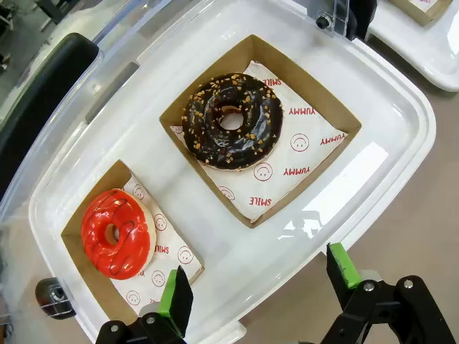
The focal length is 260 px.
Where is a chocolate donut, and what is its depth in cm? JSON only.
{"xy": [224, 148], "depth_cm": 22.7}
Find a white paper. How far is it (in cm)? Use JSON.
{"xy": [142, 289], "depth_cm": 25.2}
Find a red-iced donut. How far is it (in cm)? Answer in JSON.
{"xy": [113, 211], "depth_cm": 24.2}
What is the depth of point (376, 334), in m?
0.202
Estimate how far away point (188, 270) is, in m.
0.240
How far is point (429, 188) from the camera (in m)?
0.208
